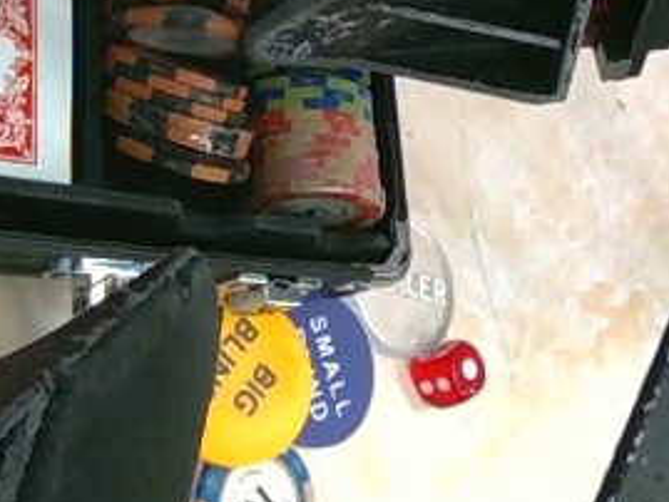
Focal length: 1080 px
Question: What is the depth value of the red die at pixel (448, 374) in cm? No need to be exact. Answer in a sentence.
Answer: The camera depth at the red die at pixel (448, 374) is 35 centimeters.

Question: I'd like the distance from the camera to the spot at pixel (237, 209). Give it in cm. No need to be exact. Answer in a sentence.
Answer: Measured from the camera, the spot at pixel (237, 209) is 28 centimeters away.

Question: Distance from camera to the yellow button at pixel (254, 388) minus distance to the spot at pixel (322, 43): what is it in cm? No need to be exact. Answer in a sentence.
Answer: Along the depth axis, the yellow button at pixel (254, 388) lies beyond the spot at pixel (322, 43) by 4 centimeters.

Question: Estimate how far from the lens the spot at pixel (334, 468) is. Give it in cm. No need to be exact. Answer in a sentence.
Answer: The camera's distance to the spot at pixel (334, 468) comes out to 33 centimeters.

Question: Estimate the distance from the camera to the spot at pixel (339, 396). Give it in cm. No need to be exact. Answer in a sentence.
Answer: In this image, the depth of the spot at pixel (339, 396) is roughly 33 centimeters.

Question: Can you estimate how far the spot at pixel (386, 219) is from the spot at pixel (322, 43) in cm? No need to be exact. Answer in a sentence.
Answer: The direct distance between the spot at pixel (322, 43) and the spot at pixel (386, 219) works out to 7 centimeters.

Question: How far back from the lens is the spot at pixel (386, 219) in cm? No need to be exact. Answer in a sentence.
Answer: From the viewpoint of this photo, the spot at pixel (386, 219) is 32 centimeters away.

